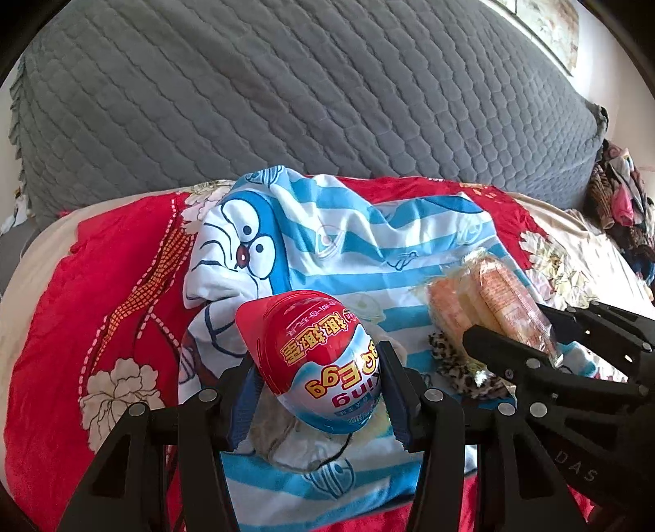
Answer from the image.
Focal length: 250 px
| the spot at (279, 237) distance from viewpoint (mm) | 206 |
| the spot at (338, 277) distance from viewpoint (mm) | 239 |
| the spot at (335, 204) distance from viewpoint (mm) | 214 |
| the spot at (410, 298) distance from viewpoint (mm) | 232 |
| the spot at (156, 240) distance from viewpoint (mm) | 245 |
